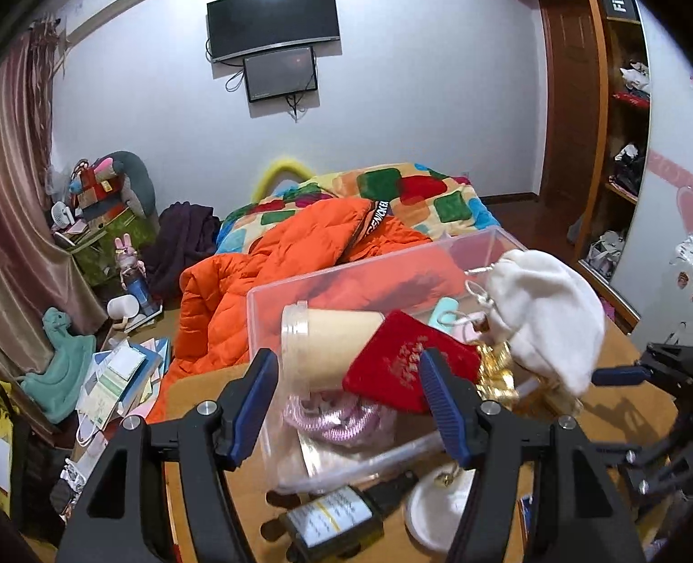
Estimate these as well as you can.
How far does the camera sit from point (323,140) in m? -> roughly 1.54 m
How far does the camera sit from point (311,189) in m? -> roughly 1.00 m
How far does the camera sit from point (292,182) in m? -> roughly 1.64 m
